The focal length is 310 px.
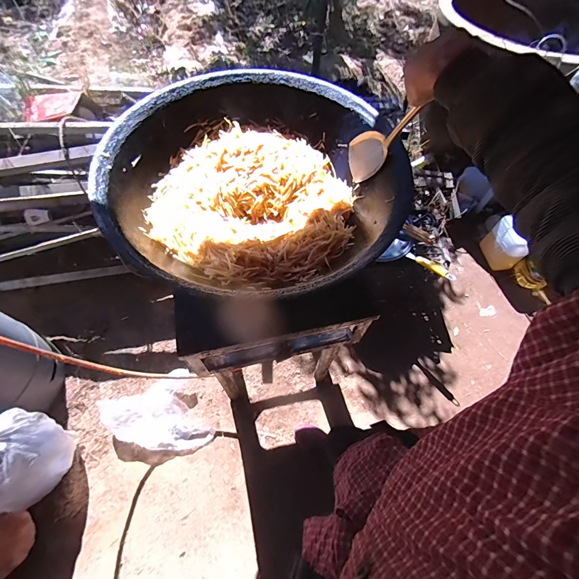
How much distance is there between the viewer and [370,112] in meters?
0.719

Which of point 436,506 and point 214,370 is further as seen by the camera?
point 214,370

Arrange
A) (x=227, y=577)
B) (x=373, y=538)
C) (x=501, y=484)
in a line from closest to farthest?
1. (x=501, y=484)
2. (x=373, y=538)
3. (x=227, y=577)

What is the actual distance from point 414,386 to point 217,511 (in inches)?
38.32

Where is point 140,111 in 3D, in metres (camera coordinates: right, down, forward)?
(-0.328, -0.394, 0.680)

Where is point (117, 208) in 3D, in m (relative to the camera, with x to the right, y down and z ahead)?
(-0.324, -0.152, 0.580)

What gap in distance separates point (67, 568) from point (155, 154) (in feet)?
4.575

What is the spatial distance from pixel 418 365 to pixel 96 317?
5.221ft

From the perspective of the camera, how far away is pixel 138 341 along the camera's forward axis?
148.7 cm

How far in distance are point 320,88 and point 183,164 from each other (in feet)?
1.255

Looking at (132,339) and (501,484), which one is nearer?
(501,484)

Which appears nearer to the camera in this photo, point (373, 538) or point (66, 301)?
point (373, 538)

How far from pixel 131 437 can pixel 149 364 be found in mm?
303

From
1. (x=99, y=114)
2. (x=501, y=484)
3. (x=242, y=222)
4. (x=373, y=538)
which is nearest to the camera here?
(x=501, y=484)

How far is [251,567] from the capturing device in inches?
42.23

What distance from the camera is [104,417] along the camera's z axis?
1206 mm

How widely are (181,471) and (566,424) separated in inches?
52.91

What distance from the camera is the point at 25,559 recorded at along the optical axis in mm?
1037

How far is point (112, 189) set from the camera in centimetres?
59.6

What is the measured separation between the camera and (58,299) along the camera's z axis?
1.521m

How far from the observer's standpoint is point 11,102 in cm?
135.4

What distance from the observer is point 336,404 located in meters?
1.379

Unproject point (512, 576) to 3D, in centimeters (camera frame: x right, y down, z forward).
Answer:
(11.0, 14.2, 15.2)
